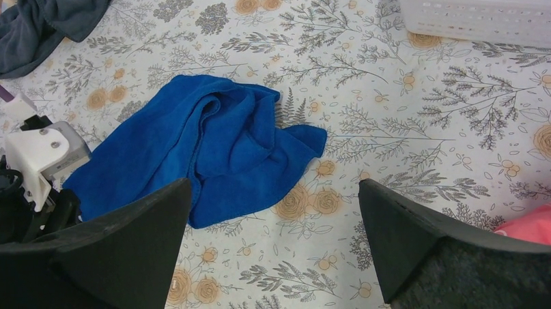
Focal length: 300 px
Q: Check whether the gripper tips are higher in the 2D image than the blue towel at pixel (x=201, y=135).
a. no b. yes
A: a. no
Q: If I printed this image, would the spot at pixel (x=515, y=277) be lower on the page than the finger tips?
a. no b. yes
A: b. yes
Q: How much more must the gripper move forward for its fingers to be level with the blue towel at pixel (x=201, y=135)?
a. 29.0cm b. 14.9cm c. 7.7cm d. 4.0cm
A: b. 14.9cm
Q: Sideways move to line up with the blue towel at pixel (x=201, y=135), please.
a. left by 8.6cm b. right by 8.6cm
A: a. left by 8.6cm
